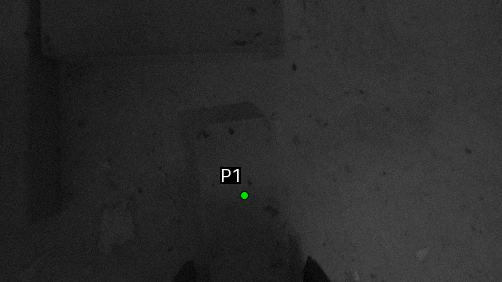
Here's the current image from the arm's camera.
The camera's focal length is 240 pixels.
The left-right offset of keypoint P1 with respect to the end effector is 2 millimeters left.
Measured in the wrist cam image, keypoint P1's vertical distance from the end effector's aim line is 31 millimeters up.
